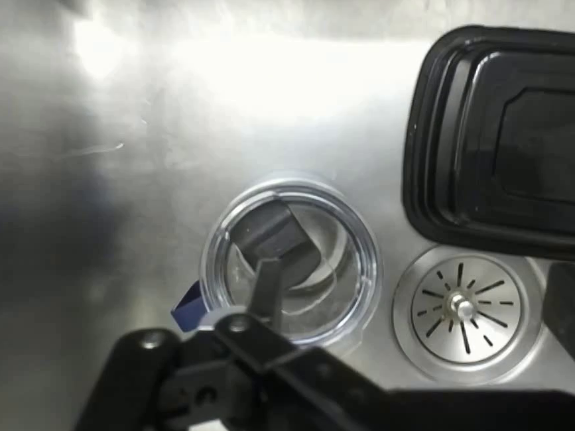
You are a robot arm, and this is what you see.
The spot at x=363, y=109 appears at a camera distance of 33.9 centimetres.
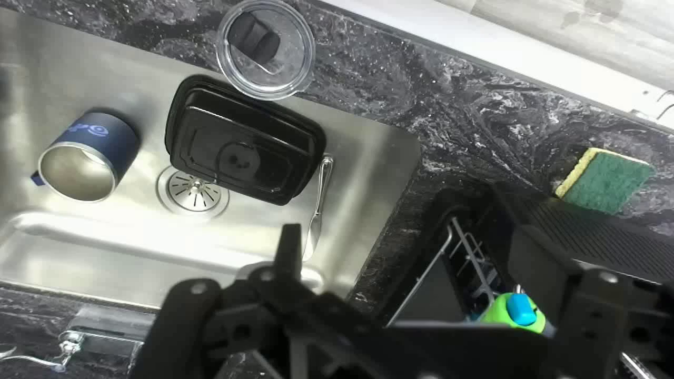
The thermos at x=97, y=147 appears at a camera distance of 49.9 centimetres.
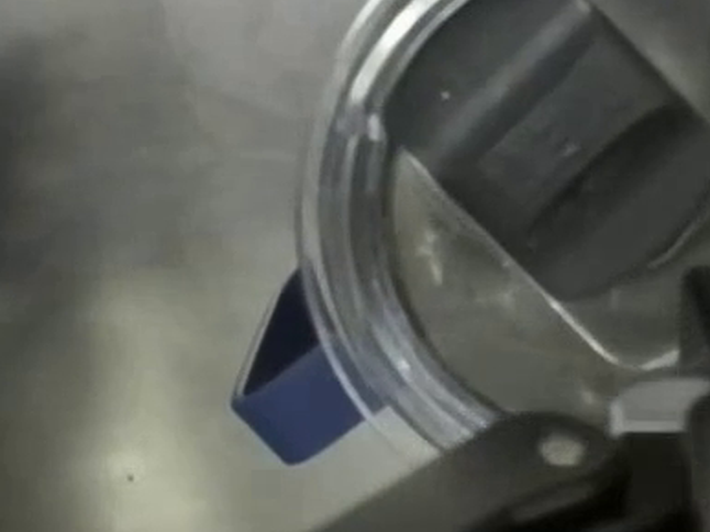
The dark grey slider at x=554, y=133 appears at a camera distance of 18.3 centimetres.
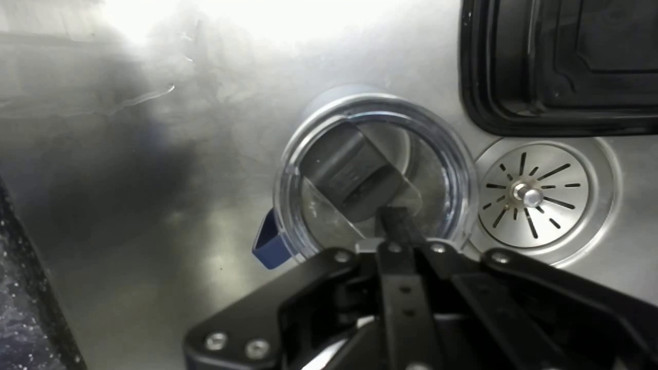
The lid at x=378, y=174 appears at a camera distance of 18.2 centimetres.
